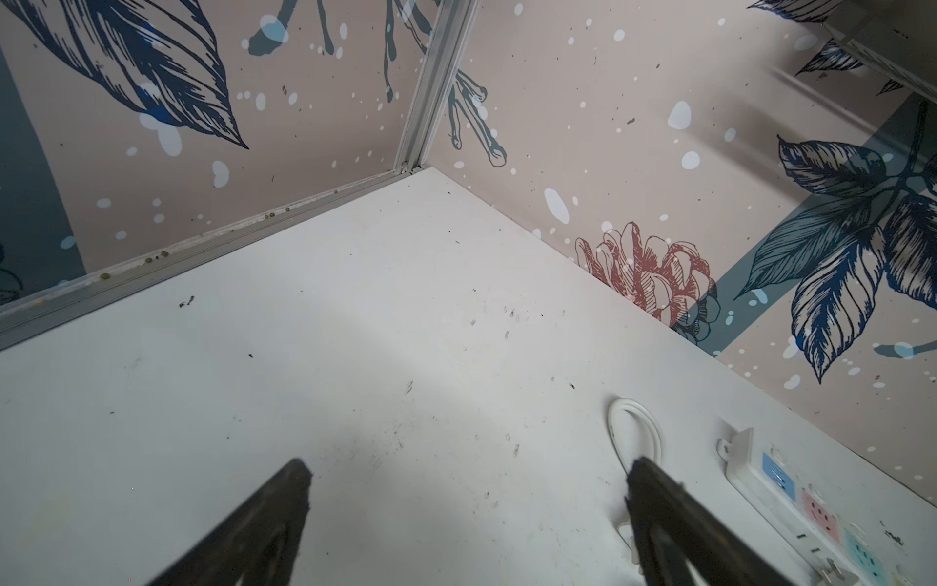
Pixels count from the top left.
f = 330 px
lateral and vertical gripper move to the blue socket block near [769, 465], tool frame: right by 321mm and down by 224mm
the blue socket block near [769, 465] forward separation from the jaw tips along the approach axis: 164mm
